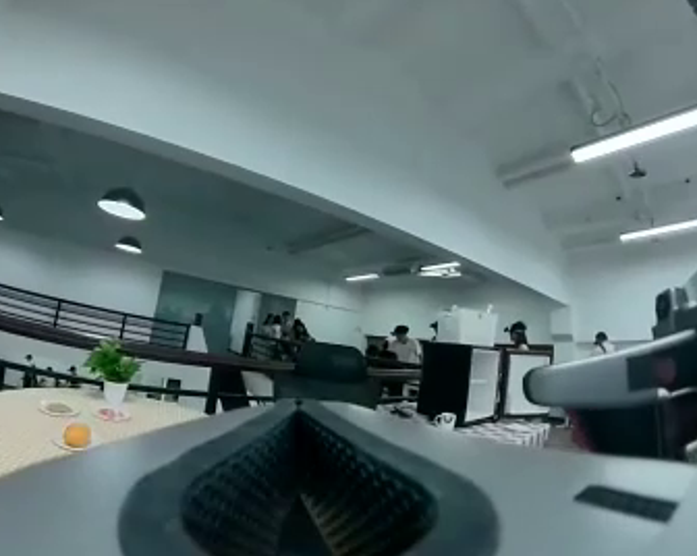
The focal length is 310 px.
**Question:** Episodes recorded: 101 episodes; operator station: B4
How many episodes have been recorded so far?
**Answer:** So far, 101 episodes have been recorded.

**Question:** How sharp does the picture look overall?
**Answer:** It looks rather soft and hazy, with little fine detail in the background.

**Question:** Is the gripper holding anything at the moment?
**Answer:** Nothing that can be seen

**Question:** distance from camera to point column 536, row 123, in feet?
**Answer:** 10.5

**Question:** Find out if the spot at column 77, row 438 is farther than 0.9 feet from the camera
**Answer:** yes

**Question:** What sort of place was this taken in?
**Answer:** It looks like a large indoor workspace with white walls, a high ceiling and a railing, with several people in the background.

